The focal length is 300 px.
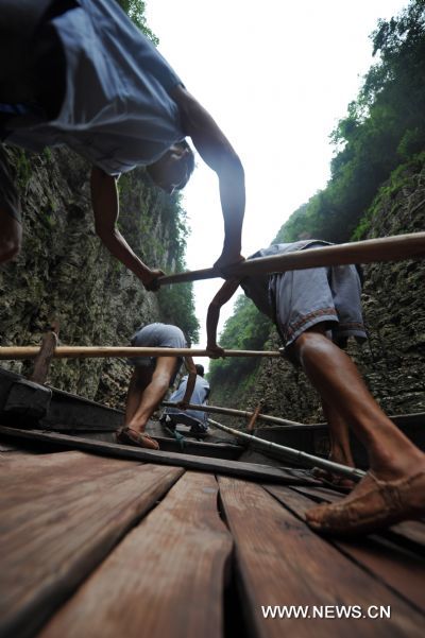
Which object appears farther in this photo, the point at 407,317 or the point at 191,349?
the point at 407,317

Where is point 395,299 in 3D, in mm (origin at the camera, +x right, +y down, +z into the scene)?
(3196, -333, 5297)

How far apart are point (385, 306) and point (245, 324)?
14.3 meters

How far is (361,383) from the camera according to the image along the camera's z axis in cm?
103

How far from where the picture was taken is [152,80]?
3.43ft

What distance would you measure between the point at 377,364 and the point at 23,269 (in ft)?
18.6

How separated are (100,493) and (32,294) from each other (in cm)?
401

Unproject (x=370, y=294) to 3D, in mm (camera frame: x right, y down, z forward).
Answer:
(3171, -491, 6105)

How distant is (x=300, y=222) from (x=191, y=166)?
13.2 meters

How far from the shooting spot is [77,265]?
5133 mm

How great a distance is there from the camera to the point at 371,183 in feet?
33.6

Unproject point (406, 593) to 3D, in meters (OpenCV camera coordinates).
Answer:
(0.30, 0.43, 0.47)

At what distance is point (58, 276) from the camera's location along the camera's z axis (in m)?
4.85

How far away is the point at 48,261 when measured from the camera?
15.1 feet

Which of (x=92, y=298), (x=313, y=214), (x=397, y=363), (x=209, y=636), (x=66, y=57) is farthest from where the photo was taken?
(x=313, y=214)

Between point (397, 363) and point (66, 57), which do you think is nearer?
point (66, 57)

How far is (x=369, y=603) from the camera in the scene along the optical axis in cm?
43

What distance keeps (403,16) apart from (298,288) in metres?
14.0

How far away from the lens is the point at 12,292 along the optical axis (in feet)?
11.8

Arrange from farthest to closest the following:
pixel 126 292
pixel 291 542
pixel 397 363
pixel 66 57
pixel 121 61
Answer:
pixel 126 292
pixel 397 363
pixel 121 61
pixel 66 57
pixel 291 542

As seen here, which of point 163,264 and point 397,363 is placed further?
point 163,264

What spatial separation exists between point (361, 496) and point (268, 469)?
99cm

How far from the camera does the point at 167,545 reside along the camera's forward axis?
0.51 metres
